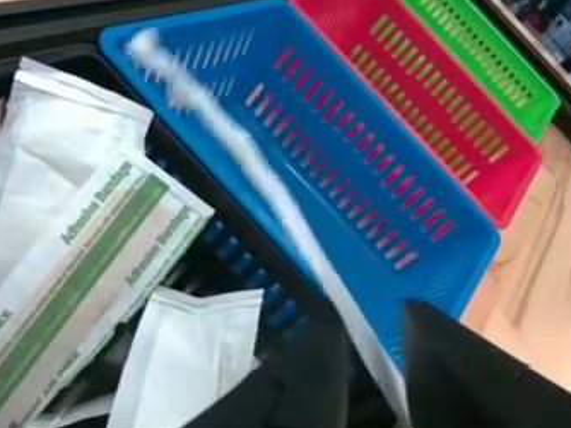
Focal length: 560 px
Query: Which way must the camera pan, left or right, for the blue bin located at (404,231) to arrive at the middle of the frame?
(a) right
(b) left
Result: a
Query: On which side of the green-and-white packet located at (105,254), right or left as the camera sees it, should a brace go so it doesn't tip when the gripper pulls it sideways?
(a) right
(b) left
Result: a
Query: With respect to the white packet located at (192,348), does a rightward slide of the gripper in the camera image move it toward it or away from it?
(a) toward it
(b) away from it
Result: b
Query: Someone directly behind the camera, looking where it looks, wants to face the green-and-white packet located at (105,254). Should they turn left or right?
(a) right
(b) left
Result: b
